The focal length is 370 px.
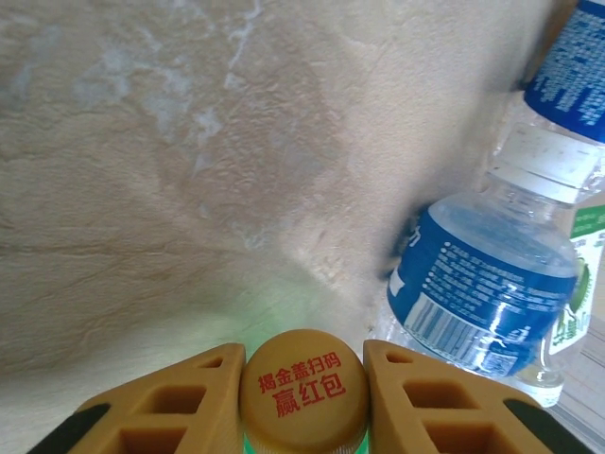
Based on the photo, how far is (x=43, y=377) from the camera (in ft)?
0.257

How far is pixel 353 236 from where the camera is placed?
13.6 centimetres

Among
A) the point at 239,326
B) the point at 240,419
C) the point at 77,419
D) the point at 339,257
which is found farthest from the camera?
the point at 339,257

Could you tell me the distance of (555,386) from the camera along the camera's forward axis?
24.5cm

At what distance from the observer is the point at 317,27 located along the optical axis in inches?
3.16

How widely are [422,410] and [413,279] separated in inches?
3.62

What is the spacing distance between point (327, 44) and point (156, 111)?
0.043 m

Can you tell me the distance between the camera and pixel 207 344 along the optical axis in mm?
110

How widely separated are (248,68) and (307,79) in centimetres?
1.7

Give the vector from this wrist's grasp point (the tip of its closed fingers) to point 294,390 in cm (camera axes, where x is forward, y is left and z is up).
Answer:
(-1.7, 0.2, -0.1)

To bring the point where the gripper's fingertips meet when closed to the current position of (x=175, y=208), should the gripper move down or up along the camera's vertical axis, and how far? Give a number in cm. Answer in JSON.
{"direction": "up", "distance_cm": 3.8}

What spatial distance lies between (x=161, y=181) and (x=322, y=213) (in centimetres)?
5.5

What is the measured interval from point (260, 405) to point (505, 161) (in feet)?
0.403

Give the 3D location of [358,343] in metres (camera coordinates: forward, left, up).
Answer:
(0.195, -0.032, -0.063)

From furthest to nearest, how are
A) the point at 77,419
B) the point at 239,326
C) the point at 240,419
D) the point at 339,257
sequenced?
the point at 339,257, the point at 239,326, the point at 240,419, the point at 77,419

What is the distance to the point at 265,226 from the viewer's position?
10.1 centimetres

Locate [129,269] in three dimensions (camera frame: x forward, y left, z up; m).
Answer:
(0.079, 0.036, -0.010)

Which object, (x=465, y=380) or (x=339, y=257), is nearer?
(x=465, y=380)

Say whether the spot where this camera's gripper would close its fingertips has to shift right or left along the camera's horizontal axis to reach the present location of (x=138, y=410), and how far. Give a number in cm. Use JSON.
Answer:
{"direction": "left", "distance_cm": 3.0}

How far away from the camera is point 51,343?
0.075 metres

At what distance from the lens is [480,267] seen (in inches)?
5.12

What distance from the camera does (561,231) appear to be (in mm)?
142

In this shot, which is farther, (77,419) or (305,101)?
(305,101)

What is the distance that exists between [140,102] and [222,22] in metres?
0.021

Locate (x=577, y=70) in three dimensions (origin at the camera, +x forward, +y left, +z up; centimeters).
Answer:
(14.3, -10.9, 6.0)

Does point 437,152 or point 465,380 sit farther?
point 437,152

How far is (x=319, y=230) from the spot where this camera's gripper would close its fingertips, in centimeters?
4.2
